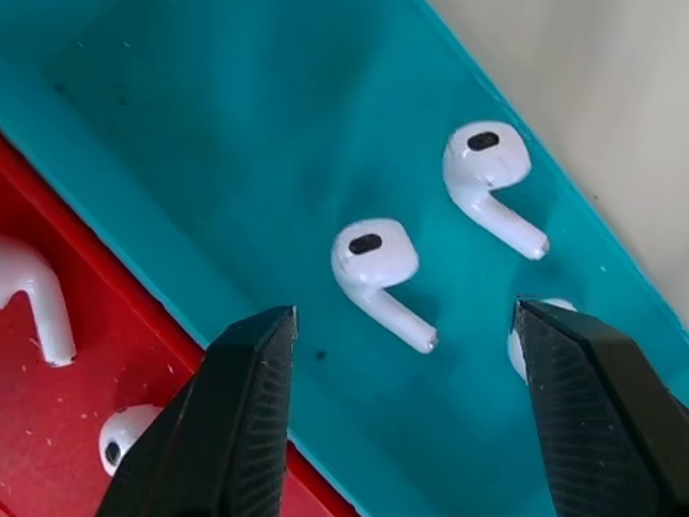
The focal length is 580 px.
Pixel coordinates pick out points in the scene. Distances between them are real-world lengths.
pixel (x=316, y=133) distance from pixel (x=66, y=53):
5.8 cm
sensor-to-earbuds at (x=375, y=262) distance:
12.4 cm
